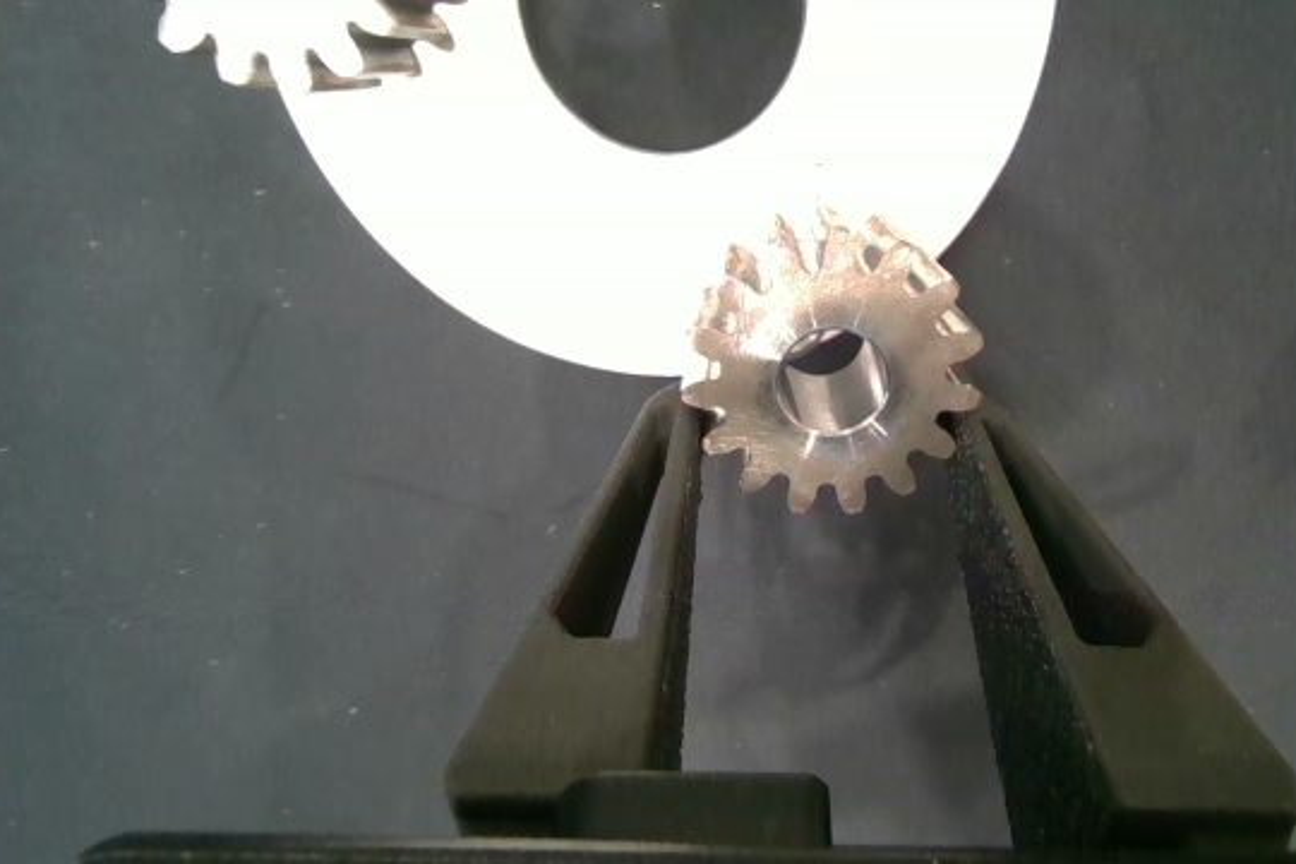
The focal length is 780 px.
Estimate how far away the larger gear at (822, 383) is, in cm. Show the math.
Physical span ≈ 4.0 cm
Endpoints: (772, 479), (899, 237)
Apparent span = √((899 − 772)² + (479 − 237)²) = 273 px
Distance from the camera = focal length × physical span / apparent span = 780 × 4.0 / 273 = 11.4 cm
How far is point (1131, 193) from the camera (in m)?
0.162
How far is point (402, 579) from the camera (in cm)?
19.0
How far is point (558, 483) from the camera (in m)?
0.182
